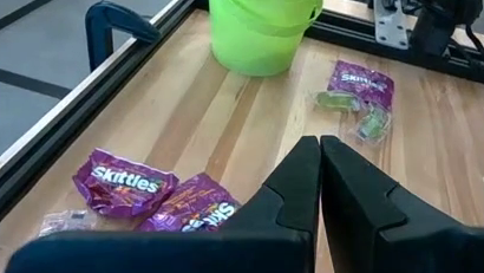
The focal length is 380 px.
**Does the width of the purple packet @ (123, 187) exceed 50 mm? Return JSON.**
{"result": true}

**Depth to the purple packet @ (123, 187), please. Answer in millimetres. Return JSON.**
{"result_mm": 315}

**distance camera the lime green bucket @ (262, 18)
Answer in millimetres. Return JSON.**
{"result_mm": 421}

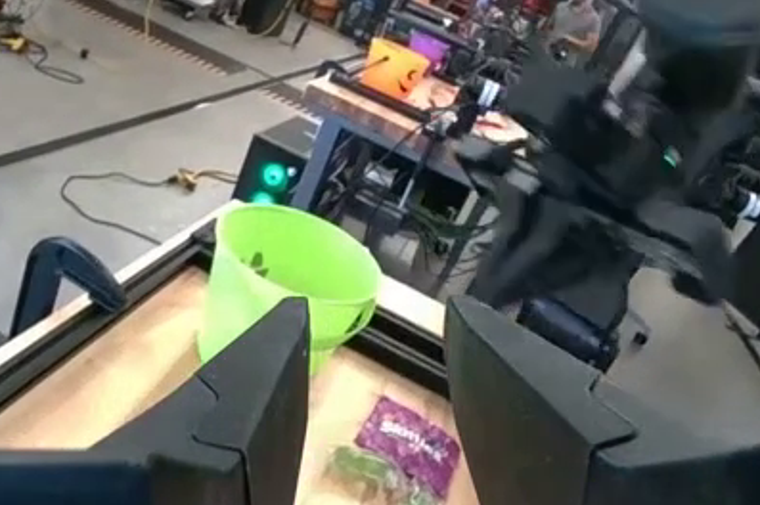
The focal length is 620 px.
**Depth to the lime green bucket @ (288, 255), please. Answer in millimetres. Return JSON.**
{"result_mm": 588}

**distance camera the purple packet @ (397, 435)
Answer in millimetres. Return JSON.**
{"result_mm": 525}

